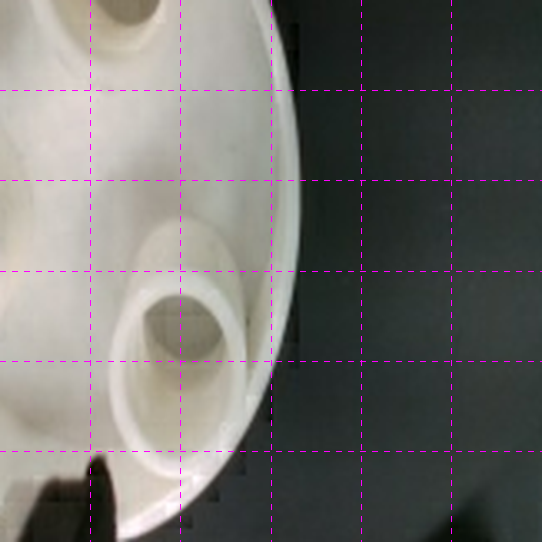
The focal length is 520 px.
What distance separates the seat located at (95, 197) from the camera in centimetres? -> 15.0 centimeters
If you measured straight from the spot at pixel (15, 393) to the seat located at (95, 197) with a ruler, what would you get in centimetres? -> 4.2 centimeters
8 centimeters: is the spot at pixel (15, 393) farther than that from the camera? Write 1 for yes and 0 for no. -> 1
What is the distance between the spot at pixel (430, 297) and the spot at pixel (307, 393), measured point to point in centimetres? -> 4.3 centimeters
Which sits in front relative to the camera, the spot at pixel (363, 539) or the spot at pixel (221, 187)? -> The spot at pixel (221, 187)
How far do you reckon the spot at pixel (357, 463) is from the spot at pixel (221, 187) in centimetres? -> 7.1 centimeters
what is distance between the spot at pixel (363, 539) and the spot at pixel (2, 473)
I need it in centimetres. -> 11.4 centimeters
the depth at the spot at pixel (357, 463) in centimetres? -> 17.7 centimeters
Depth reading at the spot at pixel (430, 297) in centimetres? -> 16.6 centimeters
